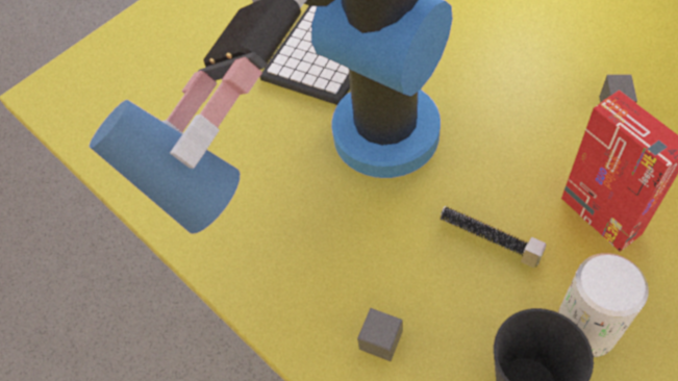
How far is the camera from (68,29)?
2.32 m

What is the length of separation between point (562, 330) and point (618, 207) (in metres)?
0.17

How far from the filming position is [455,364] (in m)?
0.75

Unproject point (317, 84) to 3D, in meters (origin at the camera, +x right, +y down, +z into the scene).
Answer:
(-0.031, -0.150, 0.962)

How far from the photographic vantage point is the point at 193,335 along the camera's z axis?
168.5 centimetres

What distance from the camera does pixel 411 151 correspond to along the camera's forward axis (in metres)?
0.86

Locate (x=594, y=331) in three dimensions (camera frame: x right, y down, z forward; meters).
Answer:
(0.253, 0.139, 0.683)

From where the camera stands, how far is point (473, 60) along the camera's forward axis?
984mm

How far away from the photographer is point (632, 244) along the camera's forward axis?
2.658 feet

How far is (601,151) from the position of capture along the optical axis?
28.70 inches

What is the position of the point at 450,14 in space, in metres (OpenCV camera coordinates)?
(0.123, -0.195, 0.747)

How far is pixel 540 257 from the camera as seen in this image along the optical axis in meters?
0.78

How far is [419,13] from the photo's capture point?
694mm
